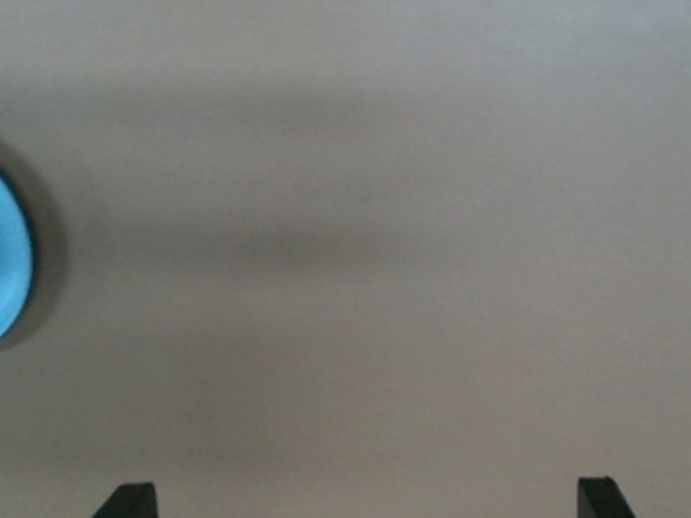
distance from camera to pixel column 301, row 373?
roughly 58.8 cm
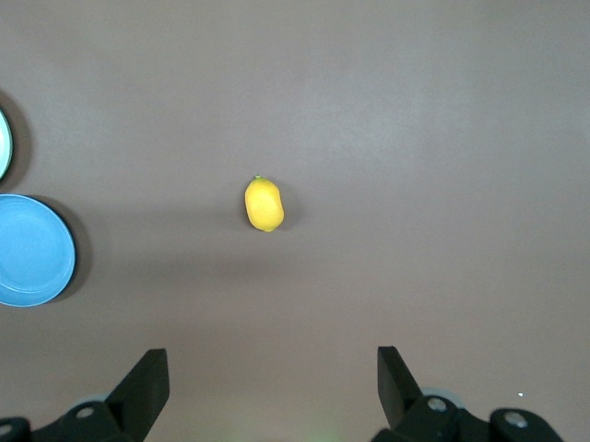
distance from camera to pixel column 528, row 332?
roughly 65.1 cm
